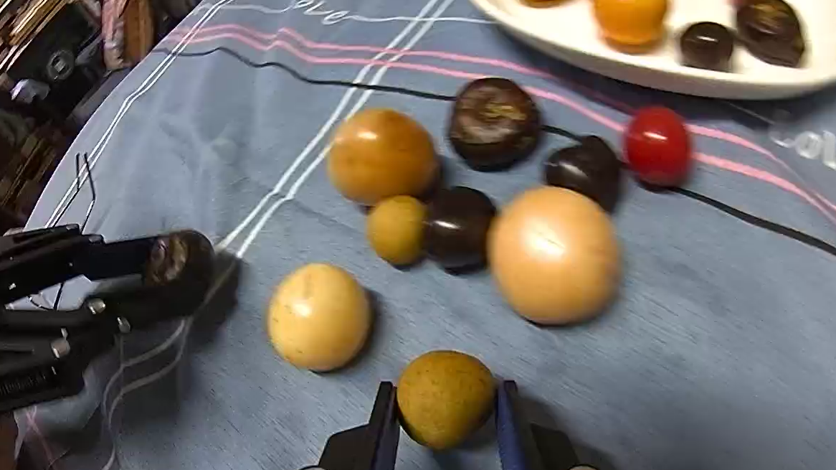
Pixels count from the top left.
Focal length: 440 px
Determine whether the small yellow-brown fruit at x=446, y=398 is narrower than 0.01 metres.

No

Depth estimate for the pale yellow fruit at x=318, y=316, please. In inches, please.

5.6 inches

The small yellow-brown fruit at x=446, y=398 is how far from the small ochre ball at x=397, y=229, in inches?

2.9 inches

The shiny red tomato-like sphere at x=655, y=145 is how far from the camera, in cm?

14.6 centimetres

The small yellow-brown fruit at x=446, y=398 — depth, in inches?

4.4 inches

